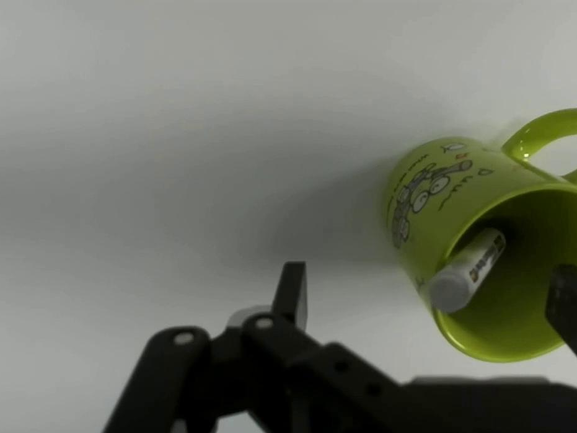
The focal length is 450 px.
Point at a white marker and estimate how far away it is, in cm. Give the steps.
Position in the image: (454, 284)
Opposite edges: (455, 257), (481, 283)
Apparent span = √((481 - 455)² + (283 - 257)²) = 37 px
Real span ≈ 1.4 cm
Distance = focal length × real span / apparent span = 450 × 1.4 / 37 = 17.0 cm
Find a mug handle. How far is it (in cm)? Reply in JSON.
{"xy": [572, 121], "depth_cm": 21.8}
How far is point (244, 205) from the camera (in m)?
0.251
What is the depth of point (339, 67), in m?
0.232
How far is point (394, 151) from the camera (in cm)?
25.3
